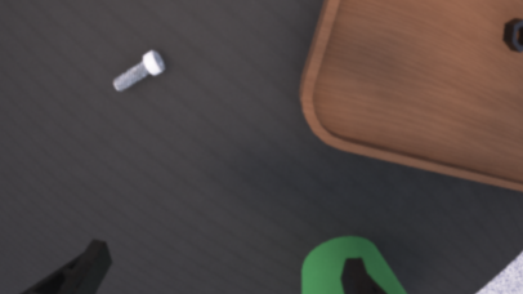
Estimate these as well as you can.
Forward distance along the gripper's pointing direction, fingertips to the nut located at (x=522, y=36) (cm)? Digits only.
10.3
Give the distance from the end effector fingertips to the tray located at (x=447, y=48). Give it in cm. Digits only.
16.7
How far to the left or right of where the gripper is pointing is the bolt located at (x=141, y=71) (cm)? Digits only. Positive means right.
-5.5
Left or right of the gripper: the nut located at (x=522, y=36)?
right
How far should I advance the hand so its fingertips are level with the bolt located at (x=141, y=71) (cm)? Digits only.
9.5
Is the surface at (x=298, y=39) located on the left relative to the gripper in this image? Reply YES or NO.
NO
